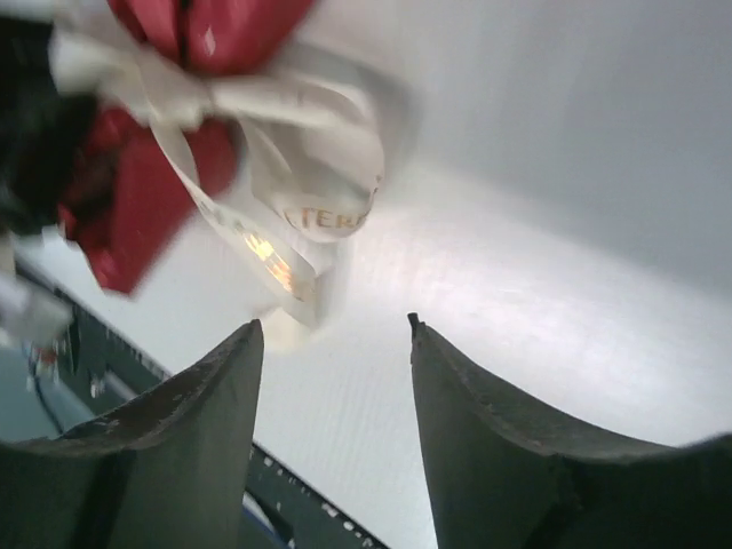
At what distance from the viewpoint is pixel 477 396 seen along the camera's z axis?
0.091m

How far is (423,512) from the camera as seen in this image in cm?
25.2

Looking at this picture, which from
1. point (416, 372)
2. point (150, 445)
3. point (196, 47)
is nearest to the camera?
point (150, 445)

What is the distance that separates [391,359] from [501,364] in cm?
5.4

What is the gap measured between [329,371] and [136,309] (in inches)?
7.65

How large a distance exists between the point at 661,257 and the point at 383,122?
112 mm

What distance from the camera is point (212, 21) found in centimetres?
19.2

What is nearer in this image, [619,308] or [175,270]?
[619,308]

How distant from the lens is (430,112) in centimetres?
19.0

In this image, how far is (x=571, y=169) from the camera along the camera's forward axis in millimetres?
167

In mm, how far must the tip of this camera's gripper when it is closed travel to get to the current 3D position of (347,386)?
118

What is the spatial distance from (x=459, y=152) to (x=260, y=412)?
21.1 centimetres

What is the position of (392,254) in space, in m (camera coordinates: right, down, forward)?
(0.012, -0.009, 0.219)

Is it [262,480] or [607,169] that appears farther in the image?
[262,480]

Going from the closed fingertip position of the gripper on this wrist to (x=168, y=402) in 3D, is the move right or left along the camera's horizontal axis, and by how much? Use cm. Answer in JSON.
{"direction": "left", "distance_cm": 2.6}

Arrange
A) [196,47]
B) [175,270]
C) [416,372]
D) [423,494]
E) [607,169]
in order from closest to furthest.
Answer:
[416,372]
[607,169]
[196,47]
[423,494]
[175,270]

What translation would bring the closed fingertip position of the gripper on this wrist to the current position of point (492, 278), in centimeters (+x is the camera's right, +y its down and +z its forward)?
(5.8, -1.5, 4.5)

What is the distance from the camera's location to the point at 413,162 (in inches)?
7.89

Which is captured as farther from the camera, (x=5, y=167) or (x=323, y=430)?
(x=323, y=430)

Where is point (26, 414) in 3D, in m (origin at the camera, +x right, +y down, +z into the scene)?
(-0.449, 0.186, 0.625)

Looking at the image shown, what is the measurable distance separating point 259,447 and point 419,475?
0.128 m

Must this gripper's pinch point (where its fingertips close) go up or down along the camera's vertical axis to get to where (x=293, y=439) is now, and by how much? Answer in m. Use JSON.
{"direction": "down", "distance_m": 0.084}

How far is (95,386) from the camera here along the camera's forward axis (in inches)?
17.97

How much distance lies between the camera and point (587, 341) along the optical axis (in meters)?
0.180

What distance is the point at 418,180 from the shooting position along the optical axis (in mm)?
201

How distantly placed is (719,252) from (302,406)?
214 mm

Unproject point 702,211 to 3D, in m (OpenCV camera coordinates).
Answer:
(0.099, -0.019, 0.149)
